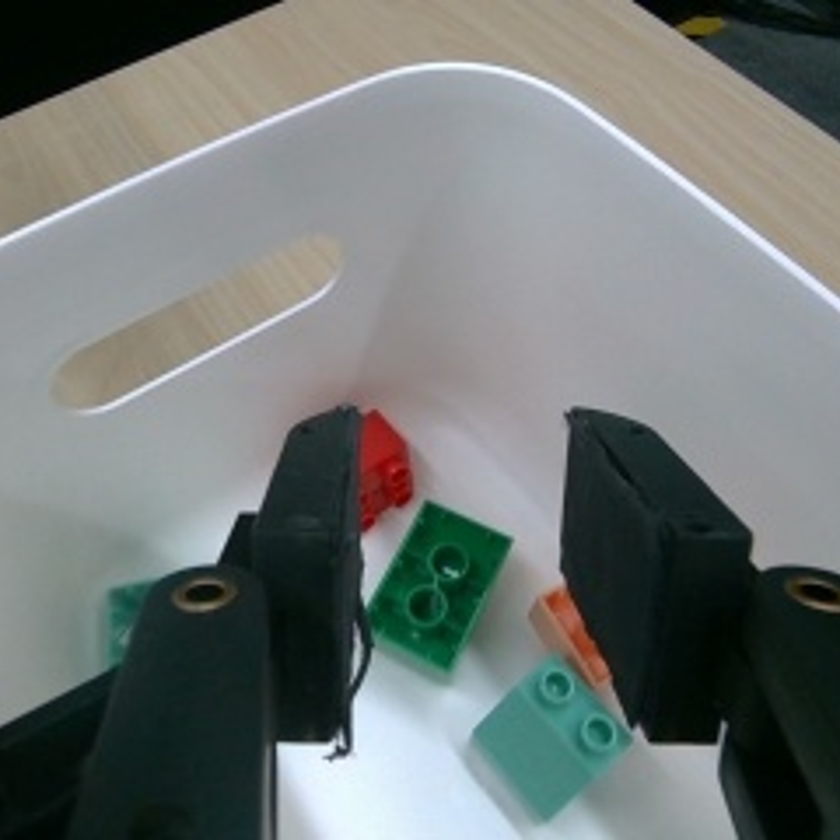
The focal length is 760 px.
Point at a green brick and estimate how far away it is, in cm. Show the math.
Location: (446, 582)
Edges: (403, 652), (469, 520)
Span in pixels = √((469 - 403)² + (652 - 520)²) = 148 px
True span ≈ 4.6 cm
Distance = focal length × true span / span in pixels = 760 × 4.6 / 148 = 23.6 cm
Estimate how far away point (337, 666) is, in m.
0.08
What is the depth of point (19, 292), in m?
0.16
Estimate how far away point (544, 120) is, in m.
0.17
